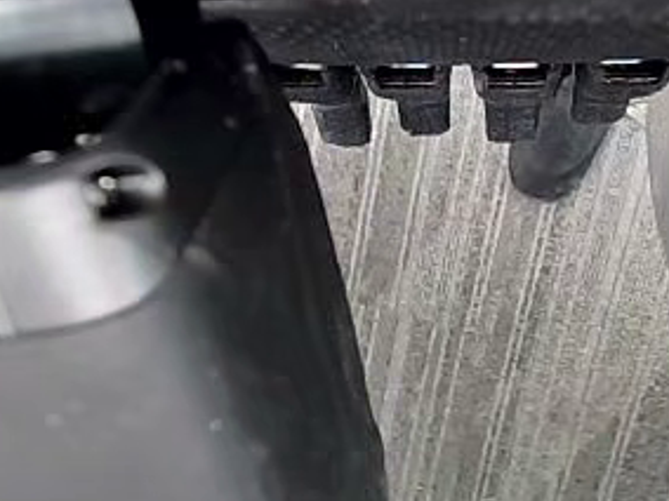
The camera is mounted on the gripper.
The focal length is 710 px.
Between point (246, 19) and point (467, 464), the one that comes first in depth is point (246, 19).
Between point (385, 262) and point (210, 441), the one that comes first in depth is point (210, 441).
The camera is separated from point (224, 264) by 55 mm.
